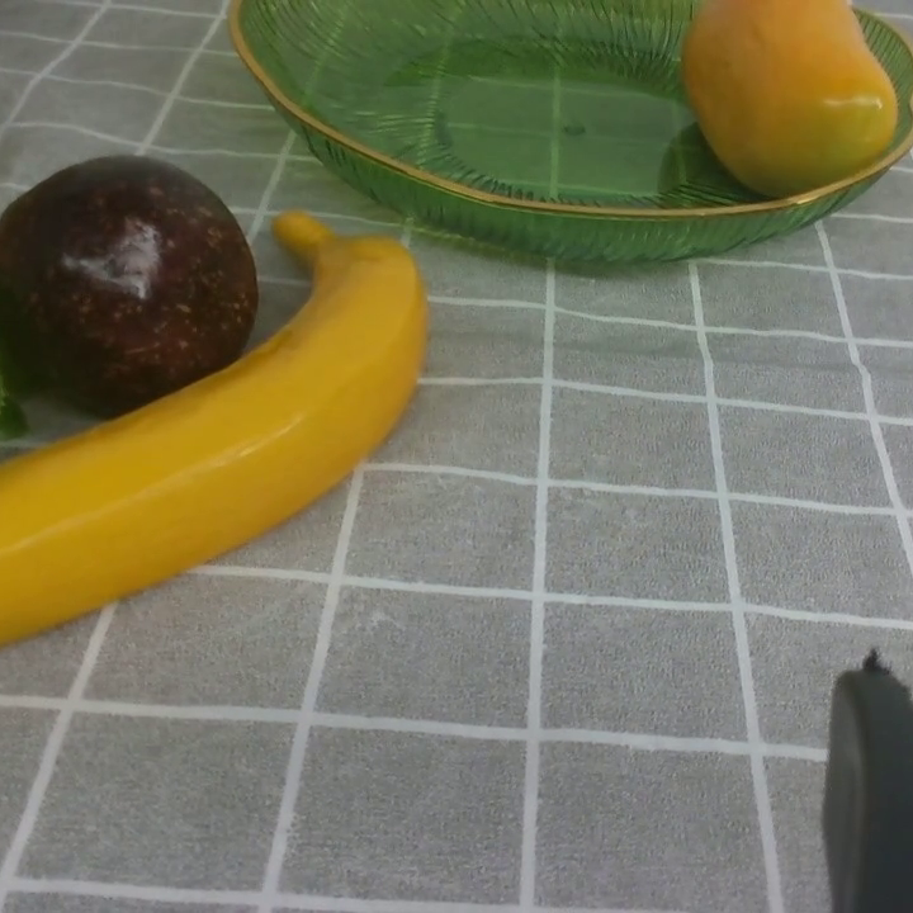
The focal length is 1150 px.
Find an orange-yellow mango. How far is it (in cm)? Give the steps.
Position in the image: (786, 88)
Opposite edges: (697, 122), (869, 47)
Apparent size = sqrt((869 - 697)**2 + (122 - 47)**2) = 188 px
Real size ~ 6.5 cm
Distance from the camera = focal length * real size / apparent size = 1150 * 6.5 / 188 = 39.8 cm
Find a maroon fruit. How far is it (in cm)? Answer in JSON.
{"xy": [123, 279], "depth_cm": 28.0}
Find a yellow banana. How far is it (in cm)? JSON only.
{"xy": [123, 493], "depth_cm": 25.1}
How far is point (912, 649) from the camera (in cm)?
27.7
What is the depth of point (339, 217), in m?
0.393
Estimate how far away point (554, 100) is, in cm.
47.7
